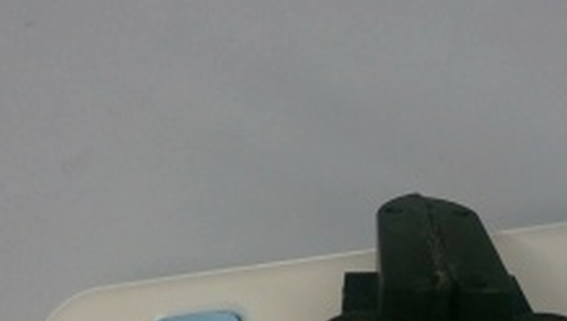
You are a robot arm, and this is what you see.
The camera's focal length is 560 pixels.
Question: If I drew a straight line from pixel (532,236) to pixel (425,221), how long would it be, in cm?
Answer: ~3 cm

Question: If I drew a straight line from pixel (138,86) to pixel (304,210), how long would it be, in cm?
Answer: ~7 cm

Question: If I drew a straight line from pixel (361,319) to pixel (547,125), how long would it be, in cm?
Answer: ~11 cm

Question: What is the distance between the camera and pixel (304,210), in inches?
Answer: ~6 in

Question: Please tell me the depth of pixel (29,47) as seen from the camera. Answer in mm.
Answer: ~205 mm

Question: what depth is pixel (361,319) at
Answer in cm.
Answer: ~7 cm

